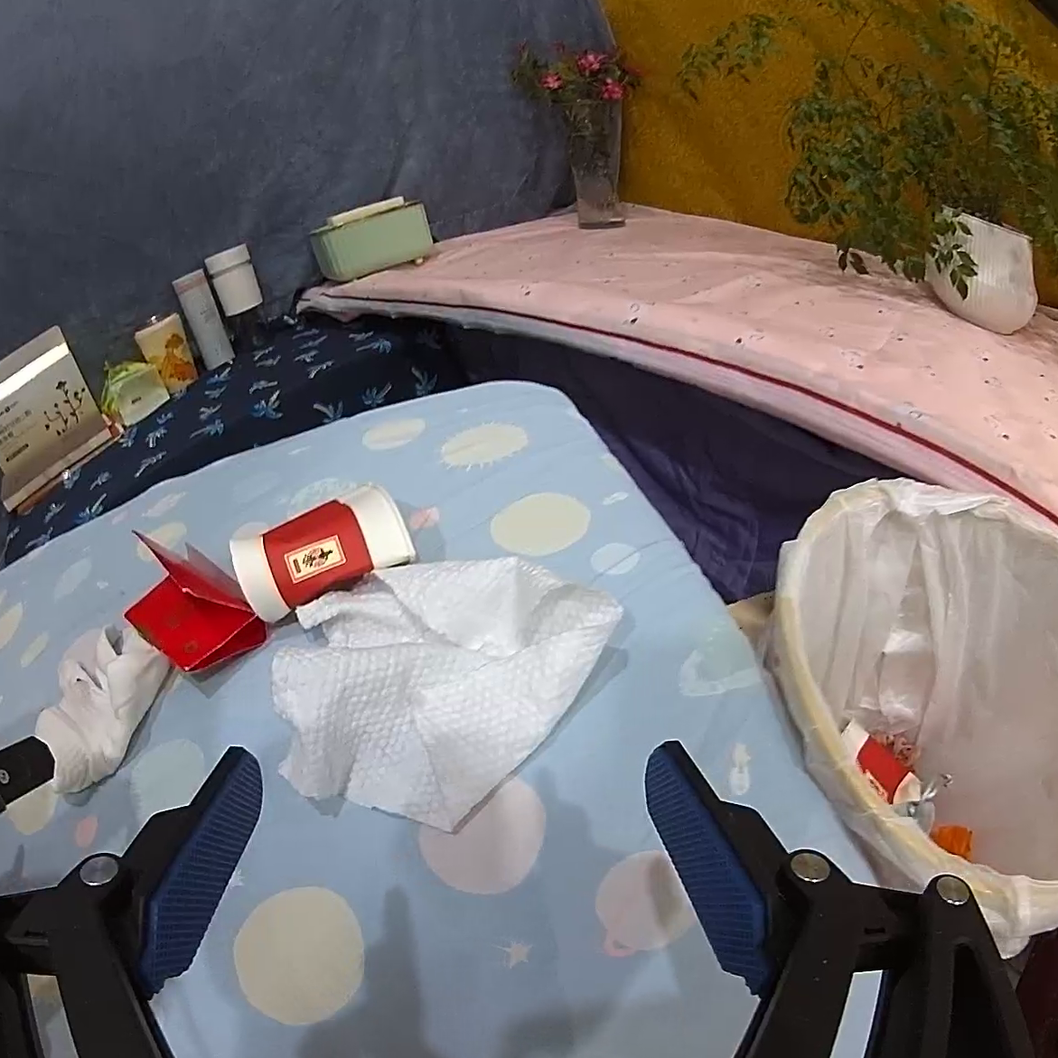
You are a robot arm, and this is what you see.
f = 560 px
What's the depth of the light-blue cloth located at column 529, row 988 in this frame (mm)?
146 millimetres

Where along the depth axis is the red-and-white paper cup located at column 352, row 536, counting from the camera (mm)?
264 millimetres

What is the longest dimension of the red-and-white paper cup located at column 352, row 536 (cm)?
8.7 centimetres

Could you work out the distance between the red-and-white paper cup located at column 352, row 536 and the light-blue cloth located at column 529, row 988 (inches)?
8.2 inches

